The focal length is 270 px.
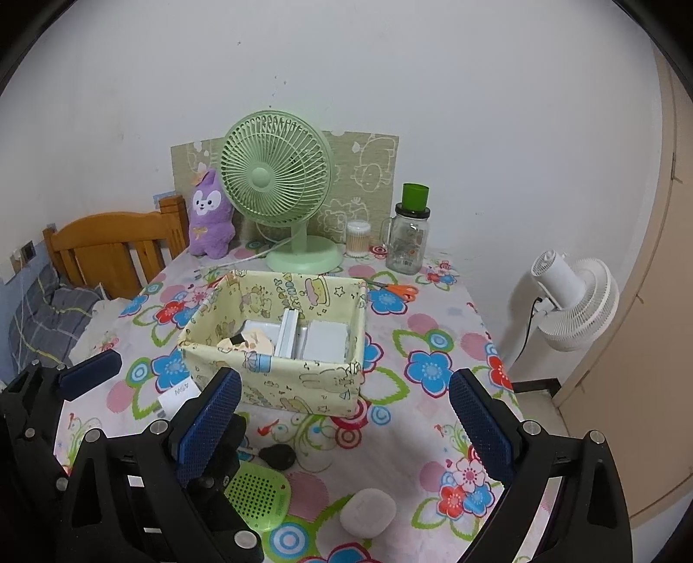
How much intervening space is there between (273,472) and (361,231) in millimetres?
501

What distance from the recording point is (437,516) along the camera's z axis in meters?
0.189

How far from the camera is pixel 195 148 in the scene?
541 millimetres

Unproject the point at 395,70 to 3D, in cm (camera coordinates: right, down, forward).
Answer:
(11.5, -50.7, 42.9)

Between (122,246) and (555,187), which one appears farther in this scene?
(122,246)

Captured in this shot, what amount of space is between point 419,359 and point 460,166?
0.481 metres

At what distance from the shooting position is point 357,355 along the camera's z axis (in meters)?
0.246

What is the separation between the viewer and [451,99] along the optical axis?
457 mm

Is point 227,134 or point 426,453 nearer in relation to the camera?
point 426,453

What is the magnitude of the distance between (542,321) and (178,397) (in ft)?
2.742

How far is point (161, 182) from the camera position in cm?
58.8

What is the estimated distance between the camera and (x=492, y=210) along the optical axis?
60.7cm

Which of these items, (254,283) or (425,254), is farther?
(425,254)

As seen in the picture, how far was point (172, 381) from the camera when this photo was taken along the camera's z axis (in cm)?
31.0

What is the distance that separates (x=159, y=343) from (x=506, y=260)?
877 millimetres

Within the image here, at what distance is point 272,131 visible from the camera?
0.354m

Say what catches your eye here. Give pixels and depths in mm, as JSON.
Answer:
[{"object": "white oval case", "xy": [368, 512], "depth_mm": 185}, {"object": "black car key", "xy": [277, 454], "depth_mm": 245}, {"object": "white charger", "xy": [175, 396], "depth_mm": 263}, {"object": "green perforated case", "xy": [257, 494], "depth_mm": 200}, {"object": "yellow fabric basket", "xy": [302, 381], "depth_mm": 247}]

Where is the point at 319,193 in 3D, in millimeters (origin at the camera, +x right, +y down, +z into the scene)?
(-42, -173, 421)
